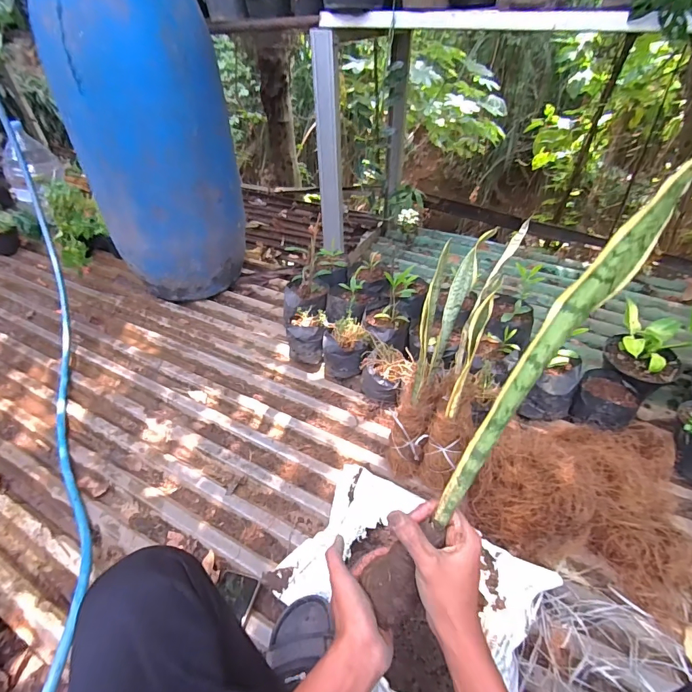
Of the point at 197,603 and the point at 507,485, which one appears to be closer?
the point at 197,603

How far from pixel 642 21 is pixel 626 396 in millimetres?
784

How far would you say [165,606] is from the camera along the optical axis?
386mm

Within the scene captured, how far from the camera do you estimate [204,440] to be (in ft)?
3.376

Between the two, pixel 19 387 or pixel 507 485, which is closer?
pixel 507 485

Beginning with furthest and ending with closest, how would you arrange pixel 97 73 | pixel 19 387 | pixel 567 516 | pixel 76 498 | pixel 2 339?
pixel 2 339 > pixel 19 387 > pixel 97 73 > pixel 76 498 > pixel 567 516

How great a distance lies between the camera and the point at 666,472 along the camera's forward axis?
85.6 cm

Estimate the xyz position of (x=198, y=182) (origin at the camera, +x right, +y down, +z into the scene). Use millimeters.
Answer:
(-454, -502, 1245)

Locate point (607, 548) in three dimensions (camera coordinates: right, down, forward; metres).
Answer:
(0.489, 0.380, 0.759)

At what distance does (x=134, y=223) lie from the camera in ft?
4.143

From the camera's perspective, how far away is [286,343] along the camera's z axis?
1.321m

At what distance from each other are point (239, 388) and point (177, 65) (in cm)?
87.9

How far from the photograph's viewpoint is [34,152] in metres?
1.816

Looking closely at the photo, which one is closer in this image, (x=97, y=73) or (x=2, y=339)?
(x=97, y=73)

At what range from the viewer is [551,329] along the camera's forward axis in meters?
0.344

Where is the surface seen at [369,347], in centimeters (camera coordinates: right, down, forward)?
(6.5, 0.5, 114.0)

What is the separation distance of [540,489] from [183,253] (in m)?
1.219

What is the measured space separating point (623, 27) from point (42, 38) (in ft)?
4.336

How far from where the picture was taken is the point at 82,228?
154.5cm

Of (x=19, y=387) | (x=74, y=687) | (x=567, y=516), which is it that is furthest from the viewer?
(x=19, y=387)

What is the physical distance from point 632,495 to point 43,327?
5.684ft

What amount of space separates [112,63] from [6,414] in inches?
37.59

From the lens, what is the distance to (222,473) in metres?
0.957
